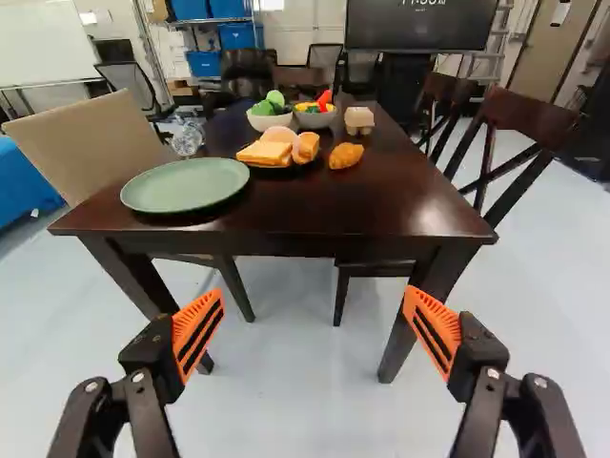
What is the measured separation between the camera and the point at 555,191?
6.159 feet

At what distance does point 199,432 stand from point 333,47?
3.785 m

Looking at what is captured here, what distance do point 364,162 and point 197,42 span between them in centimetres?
431.2

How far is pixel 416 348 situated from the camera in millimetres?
885

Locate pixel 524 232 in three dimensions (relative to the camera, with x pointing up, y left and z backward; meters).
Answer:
(0.041, -1.362, -1.447)

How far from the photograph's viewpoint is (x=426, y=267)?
446 millimetres

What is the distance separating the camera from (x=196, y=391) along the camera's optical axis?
0.779 meters

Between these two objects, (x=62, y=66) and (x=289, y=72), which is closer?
(x=289, y=72)

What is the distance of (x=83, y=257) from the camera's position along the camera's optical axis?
1321mm

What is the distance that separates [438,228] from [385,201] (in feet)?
0.363

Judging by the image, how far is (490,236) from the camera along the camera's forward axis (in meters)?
0.358

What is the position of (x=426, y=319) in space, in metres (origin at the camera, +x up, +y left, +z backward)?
(-0.052, -0.072, -0.145)

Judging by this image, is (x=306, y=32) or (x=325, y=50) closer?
(x=325, y=50)

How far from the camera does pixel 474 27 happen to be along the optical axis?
2.445 m

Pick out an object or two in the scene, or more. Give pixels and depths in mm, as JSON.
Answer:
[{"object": "desk", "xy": [381, 211], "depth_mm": 418}, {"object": "table leg", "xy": [402, 343], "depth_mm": 607}, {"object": "croissant", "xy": [345, 155], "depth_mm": 554}, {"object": "slatted chair", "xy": [527, 115], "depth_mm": 549}, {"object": "sandwich bread", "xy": [266, 153], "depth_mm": 543}, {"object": "green plate", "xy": [186, 184], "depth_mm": 490}]

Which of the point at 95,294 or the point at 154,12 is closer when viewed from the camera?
the point at 95,294

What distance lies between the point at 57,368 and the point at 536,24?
19.504 ft

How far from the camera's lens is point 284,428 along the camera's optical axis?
70.5cm
